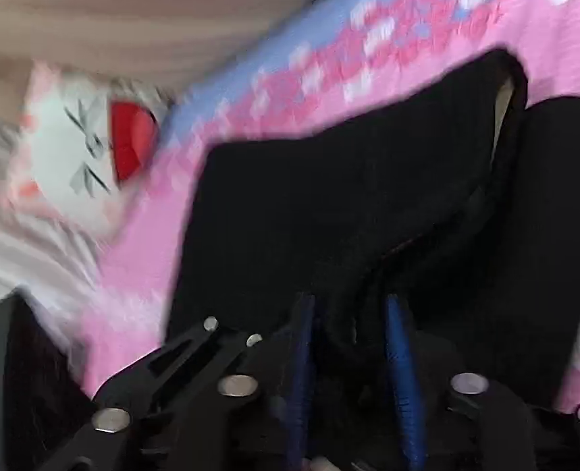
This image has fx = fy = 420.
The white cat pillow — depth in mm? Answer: 775mm
